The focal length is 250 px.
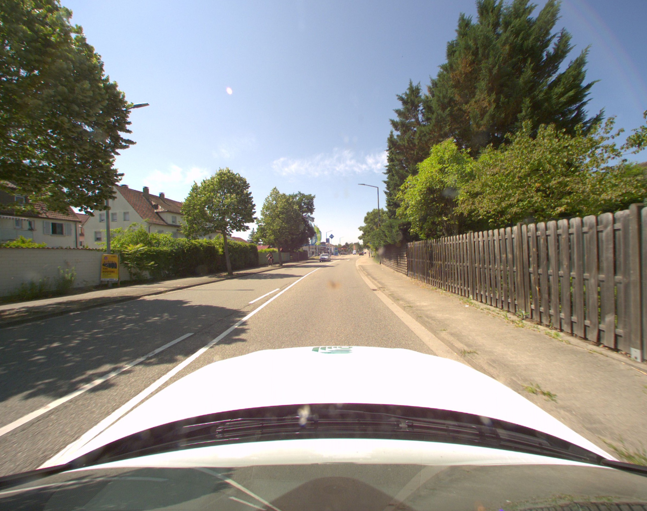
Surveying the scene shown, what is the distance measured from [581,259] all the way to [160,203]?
52.1m

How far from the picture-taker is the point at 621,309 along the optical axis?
3117 millimetres

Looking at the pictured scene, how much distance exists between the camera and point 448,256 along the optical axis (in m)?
8.19

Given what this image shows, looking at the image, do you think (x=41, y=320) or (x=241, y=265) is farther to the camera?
(x=241, y=265)

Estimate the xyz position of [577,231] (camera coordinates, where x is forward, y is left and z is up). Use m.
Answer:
(3.72, -3.90, 0.37)

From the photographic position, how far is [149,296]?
29.6 feet

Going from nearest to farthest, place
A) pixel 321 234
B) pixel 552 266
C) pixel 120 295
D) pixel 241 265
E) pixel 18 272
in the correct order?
pixel 552 266 → pixel 120 295 → pixel 18 272 → pixel 241 265 → pixel 321 234

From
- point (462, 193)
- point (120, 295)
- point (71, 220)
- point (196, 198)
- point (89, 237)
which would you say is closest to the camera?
point (462, 193)

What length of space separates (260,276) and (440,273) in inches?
443

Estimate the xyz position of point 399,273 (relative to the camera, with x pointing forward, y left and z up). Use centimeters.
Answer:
(1538, -474, -112)

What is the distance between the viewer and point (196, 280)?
13.3m

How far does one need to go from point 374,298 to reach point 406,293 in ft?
3.83

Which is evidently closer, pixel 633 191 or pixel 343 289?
pixel 633 191

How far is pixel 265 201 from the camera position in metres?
29.6

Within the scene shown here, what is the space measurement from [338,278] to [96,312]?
10.4 metres

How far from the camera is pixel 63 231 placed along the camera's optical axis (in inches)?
1133

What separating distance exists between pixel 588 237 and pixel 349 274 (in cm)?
1386

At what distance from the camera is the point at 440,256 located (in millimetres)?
8868

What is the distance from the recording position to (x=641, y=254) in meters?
2.90

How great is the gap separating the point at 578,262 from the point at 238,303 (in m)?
7.47

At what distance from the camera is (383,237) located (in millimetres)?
16807

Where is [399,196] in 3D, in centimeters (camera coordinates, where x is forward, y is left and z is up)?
(1051, -326, 249)
